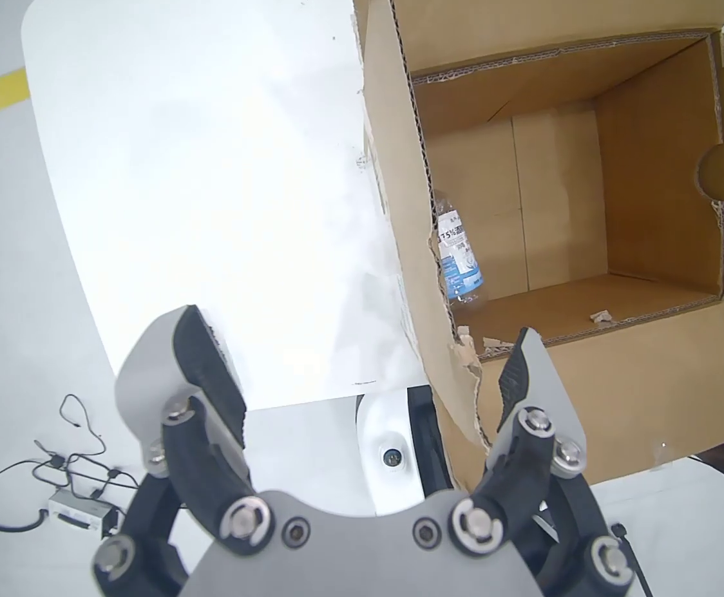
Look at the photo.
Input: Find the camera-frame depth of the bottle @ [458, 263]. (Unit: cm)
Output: 34.7cm.
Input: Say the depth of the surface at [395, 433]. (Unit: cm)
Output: 76.2cm.
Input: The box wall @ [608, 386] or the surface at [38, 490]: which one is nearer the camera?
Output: The box wall @ [608, 386].
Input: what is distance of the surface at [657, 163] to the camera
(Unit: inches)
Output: 12.1in.
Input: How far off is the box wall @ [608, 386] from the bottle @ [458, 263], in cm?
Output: 18.2cm.
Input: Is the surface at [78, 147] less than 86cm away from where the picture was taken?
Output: Yes.
